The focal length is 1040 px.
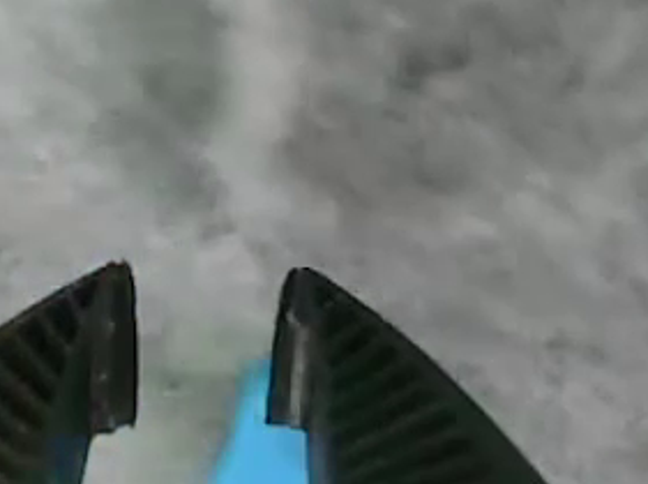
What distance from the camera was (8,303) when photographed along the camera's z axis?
13.9cm

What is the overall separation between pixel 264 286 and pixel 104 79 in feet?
0.116

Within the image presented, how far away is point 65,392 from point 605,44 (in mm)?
72

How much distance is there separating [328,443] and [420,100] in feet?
0.149

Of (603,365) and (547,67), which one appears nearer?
(547,67)

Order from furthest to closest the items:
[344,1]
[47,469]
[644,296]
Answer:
[644,296] > [344,1] > [47,469]

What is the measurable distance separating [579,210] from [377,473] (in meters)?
0.053

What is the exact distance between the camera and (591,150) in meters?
0.132

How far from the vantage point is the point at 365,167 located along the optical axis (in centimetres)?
13.1

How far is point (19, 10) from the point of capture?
0.118 meters

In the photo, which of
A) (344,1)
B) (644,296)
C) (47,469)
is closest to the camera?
(47,469)

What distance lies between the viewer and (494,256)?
0.139 meters

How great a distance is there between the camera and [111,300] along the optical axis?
0.116 metres

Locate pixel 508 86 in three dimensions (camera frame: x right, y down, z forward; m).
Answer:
(0.022, -0.019, 0.127)

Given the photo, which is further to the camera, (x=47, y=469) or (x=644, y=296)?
(x=644, y=296)

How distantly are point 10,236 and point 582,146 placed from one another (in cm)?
7.3

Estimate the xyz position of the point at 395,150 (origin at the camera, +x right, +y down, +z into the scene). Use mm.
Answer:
(9, -11, 131)

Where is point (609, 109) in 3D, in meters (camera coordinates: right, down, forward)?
(0.034, -0.016, 0.129)

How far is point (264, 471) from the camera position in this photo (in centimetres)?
15.3

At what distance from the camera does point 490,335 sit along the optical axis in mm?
146

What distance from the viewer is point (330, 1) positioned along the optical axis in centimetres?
12.0
